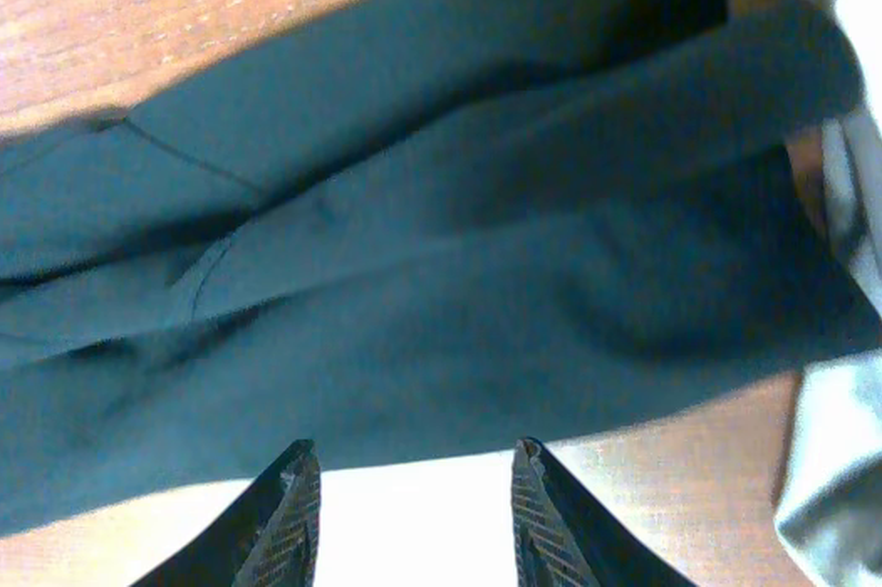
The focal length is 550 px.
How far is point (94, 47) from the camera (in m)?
0.20
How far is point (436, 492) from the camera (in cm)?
19.6
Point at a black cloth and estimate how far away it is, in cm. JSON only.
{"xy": [428, 242], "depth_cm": 16.9}
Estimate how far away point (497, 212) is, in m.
0.16
